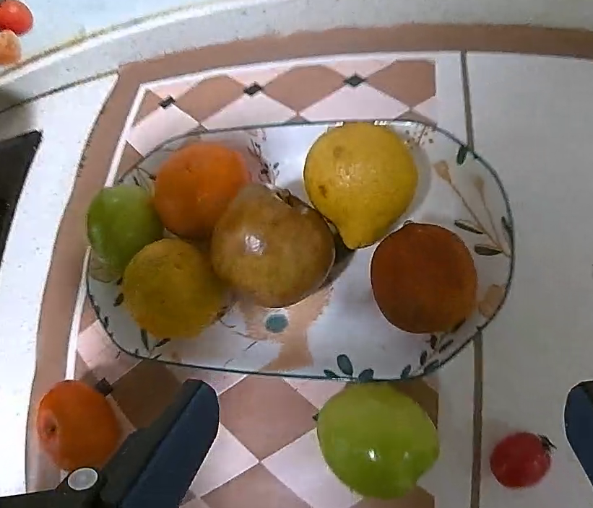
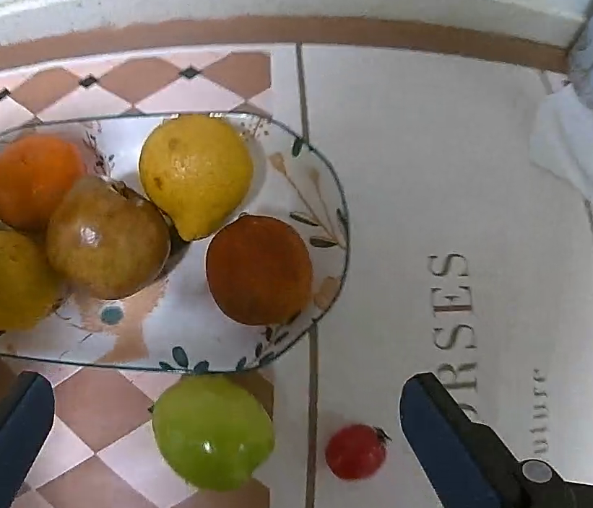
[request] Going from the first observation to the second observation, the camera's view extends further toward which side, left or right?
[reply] right
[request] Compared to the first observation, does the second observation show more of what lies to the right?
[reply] yes
